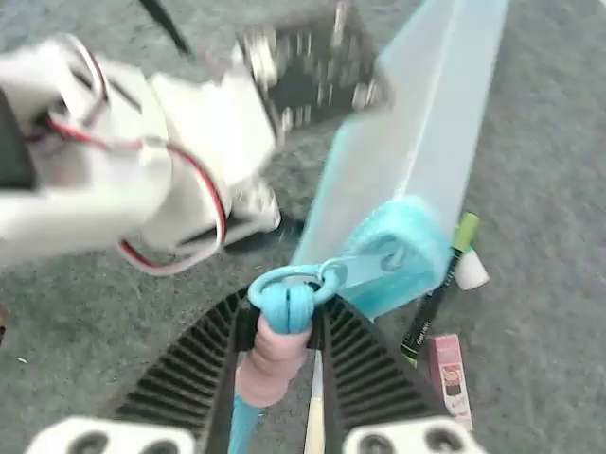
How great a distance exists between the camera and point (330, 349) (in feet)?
0.340

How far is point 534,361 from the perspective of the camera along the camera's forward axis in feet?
0.968

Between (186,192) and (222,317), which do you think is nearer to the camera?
(222,317)

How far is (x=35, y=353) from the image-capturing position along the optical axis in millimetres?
246

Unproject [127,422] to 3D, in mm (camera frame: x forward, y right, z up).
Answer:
(77, -33, -35)

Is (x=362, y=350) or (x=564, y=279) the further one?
(x=564, y=279)

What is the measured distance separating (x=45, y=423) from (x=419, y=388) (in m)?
0.243

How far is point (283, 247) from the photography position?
0.916ft

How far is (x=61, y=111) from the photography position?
13.5cm

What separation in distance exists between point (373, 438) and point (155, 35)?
0.301 m

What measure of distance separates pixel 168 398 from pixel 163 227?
9.3cm

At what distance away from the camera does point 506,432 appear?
0.927 ft

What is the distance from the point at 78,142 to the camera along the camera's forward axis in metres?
0.135

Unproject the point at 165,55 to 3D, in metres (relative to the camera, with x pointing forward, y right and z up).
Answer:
(0.293, -0.100, 0.118)

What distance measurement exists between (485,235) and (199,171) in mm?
226

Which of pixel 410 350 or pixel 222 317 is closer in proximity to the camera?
pixel 222 317

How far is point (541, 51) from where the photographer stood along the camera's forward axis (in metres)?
0.348
